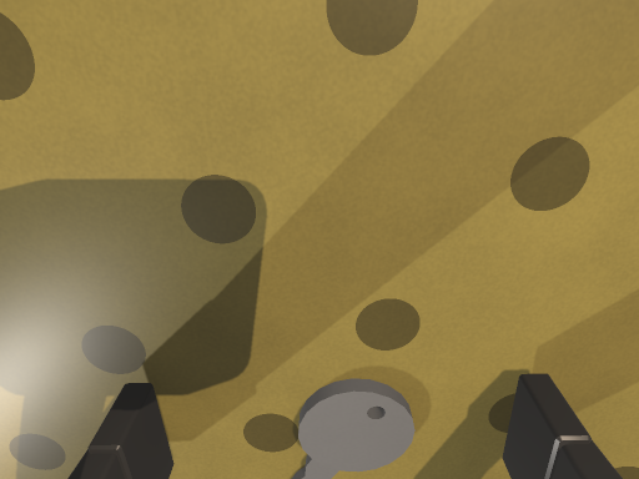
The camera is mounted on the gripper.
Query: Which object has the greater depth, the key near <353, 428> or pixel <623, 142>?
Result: the key near <353, 428>
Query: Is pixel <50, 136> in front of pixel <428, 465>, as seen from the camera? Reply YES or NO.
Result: YES
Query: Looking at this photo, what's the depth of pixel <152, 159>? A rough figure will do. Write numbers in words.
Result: seven centimetres
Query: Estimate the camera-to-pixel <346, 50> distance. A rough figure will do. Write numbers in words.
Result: six centimetres
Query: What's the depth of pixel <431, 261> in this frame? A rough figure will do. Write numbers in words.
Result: eight centimetres
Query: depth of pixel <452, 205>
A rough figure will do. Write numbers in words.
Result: seven centimetres
